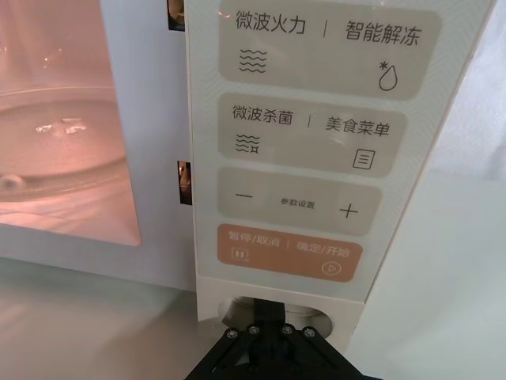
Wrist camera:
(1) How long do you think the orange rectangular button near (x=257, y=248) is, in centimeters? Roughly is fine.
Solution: 6 centimeters
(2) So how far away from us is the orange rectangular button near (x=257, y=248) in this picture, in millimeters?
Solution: 131 millimeters
